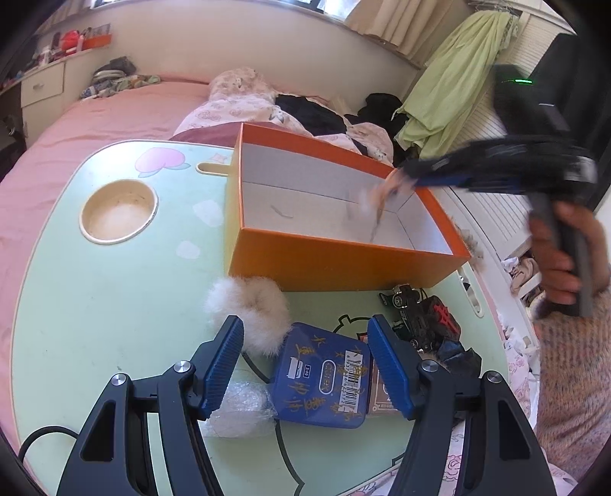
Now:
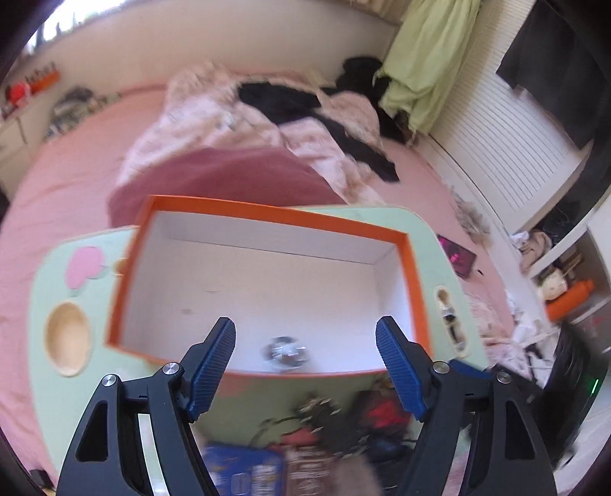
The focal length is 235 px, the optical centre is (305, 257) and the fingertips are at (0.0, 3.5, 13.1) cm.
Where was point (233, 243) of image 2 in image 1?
[295, 187]
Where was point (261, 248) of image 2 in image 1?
[318, 192]
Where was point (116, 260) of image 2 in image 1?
[200, 162]
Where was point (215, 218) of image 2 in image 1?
[293, 158]
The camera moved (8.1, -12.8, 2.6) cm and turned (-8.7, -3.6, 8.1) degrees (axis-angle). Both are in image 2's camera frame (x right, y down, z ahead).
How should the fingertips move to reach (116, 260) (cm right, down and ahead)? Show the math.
Match in image 1: (200, 162)
Lens distortion: too large to triangulate
Estimated depth: about 18.6 cm
Right of the camera: about -19.8 cm
Down from the camera: about 0.3 cm
From the fingertips = (right, down, depth) - fingertips = (-19.8, 0.3, 18.6) - (0.0, 3.5, 13.1) = (-19.8, -3.2, 5.5) cm
If I closed now, would that point be between the fingertips? no
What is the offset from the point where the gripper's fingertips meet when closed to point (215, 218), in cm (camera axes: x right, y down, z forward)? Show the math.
Match in image 1: (293, 158)
Lens distortion: too large to triangulate
Estimated depth: about 20.6 cm
Right of the camera: about -8.4 cm
Down from the camera: about -3.7 cm
From the fingertips = (right, down, depth) - fingertips = (-8.4, -3.7, 20.6) - (0.0, 3.5, 13.1) = (-8.4, -7.2, 7.5) cm
If I closed now, would that point be between the fingertips? no
